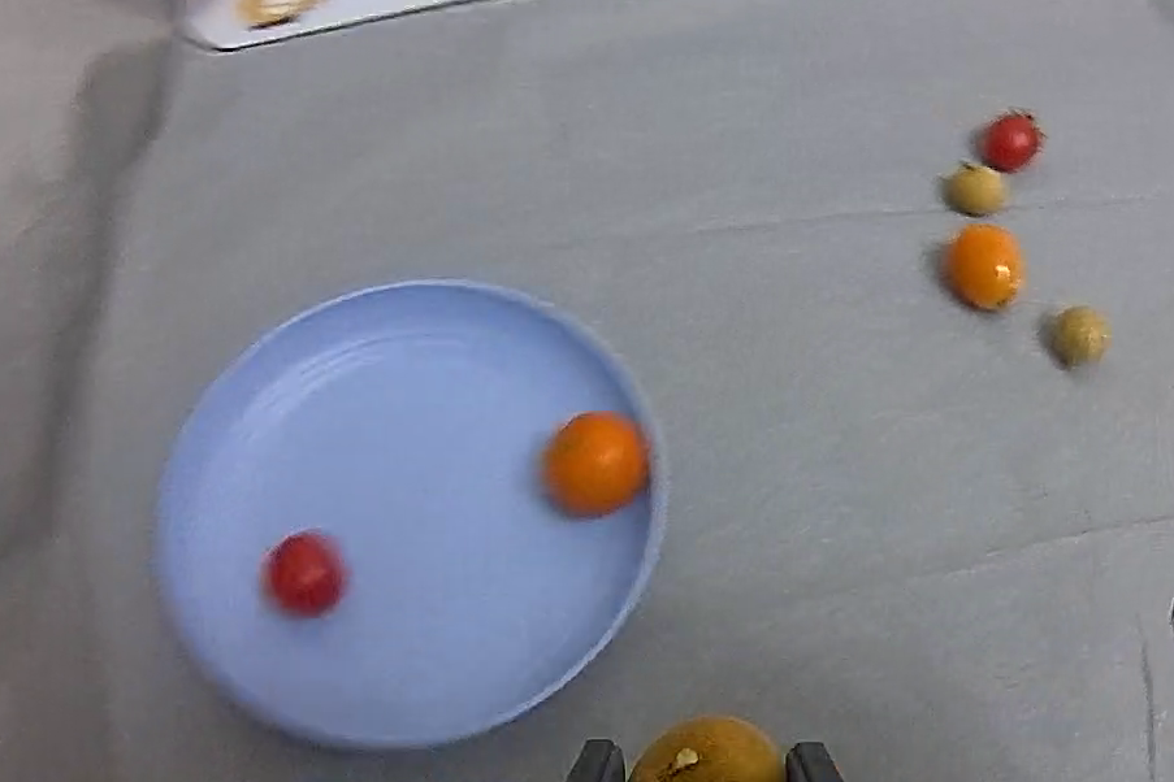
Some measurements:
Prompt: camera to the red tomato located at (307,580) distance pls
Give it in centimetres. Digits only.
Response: 32.5

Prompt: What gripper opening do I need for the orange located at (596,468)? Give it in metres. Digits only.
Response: 0.038

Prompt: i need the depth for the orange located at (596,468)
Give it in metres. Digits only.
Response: 0.346

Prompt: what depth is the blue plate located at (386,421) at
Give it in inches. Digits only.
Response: 14.6

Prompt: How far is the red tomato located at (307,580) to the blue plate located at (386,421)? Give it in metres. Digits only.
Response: 0.079

